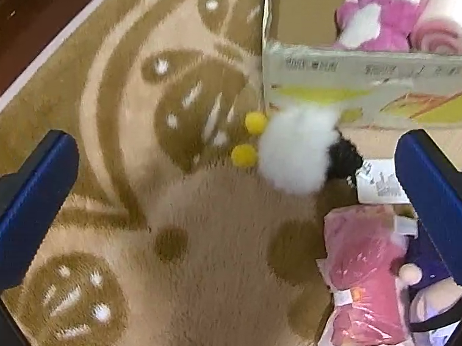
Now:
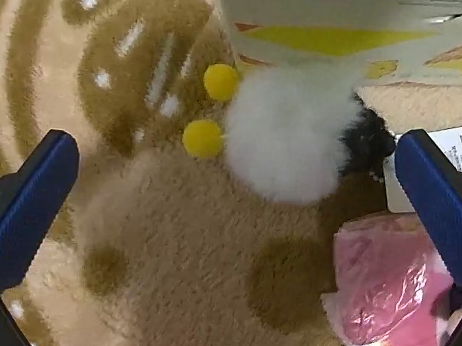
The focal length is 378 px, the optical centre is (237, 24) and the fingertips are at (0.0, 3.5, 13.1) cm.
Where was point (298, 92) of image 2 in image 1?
[302, 128]
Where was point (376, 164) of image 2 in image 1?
[351, 173]
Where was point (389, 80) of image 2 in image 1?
[361, 123]
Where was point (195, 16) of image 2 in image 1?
[236, 82]
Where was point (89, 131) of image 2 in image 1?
[161, 154]
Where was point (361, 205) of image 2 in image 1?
[342, 199]
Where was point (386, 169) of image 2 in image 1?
[358, 176]
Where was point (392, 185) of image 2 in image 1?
[362, 186]
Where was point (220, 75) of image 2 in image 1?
[255, 118]
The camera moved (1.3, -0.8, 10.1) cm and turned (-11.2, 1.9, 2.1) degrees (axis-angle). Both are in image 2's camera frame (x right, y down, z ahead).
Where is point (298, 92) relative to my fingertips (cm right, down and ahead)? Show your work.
Same point in image 1: (302, 128)
Lens distortion: too large to triangulate
Depth ~ 12.5 cm
Right of the camera = (x - centre x) * depth / focal length = (298 - 237) * 12.5 / 378 = 2.0 cm
Down from the camera = (y - centre y) * depth / focal length = (92 - 24) * 12.5 / 378 = 2.2 cm
Offset = (right, down, depth) - fingertips = (2.0, 2.2, 12.5) - (0.0, 3.5, 13.1) = (2.0, -1.3, -0.6) cm
Between the fingers? maybe
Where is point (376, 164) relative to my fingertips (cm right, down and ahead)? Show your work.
Same point in image 1: (351, 173)
Lens distortion: too large to triangulate
Depth ~ 14.0 cm
Right of the camera ~ 5.7 cm
Down from the camera ~ 5.8 cm
Offset = (right, down, depth) - fingertips = (5.7, 5.8, 14.0) - (0.0, 3.5, 13.1) = (5.7, 2.3, 0.9) cm
Between the fingers? no
